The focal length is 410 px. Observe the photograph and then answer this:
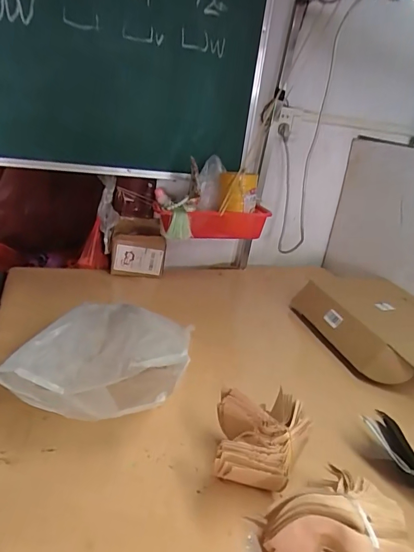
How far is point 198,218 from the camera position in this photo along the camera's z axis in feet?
3.57

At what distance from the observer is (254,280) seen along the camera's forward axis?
126.4cm

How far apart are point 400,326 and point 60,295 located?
0.86 m

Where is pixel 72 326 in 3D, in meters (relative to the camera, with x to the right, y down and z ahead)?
(-0.233, 0.087, 0.715)

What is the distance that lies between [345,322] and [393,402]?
20.6cm

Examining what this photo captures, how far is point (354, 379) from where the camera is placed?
89.6 cm

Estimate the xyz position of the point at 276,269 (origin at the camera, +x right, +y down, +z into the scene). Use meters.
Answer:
(0.239, -0.023, 1.427)

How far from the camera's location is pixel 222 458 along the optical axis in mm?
527

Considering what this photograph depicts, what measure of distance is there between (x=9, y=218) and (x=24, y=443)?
1.04m

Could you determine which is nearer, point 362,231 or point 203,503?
point 203,503

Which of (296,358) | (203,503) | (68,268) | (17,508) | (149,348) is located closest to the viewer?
(17,508)

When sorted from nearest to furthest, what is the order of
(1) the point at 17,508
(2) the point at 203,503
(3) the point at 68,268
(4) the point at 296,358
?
(1) the point at 17,508 < (2) the point at 203,503 < (4) the point at 296,358 < (3) the point at 68,268

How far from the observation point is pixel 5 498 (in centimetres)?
50.2

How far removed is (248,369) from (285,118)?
2.544ft

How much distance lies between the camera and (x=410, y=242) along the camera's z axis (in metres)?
1.22

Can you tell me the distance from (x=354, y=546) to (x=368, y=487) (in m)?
0.10

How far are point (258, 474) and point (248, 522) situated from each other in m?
0.06

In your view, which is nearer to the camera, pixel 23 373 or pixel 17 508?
pixel 17 508

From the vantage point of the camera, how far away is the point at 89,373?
0.61 metres

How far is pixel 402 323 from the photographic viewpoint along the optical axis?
41.71 inches

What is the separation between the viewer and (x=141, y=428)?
63.8cm

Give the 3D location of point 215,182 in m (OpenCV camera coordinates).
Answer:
(0.023, -0.252, 1.112)

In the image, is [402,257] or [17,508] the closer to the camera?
[17,508]
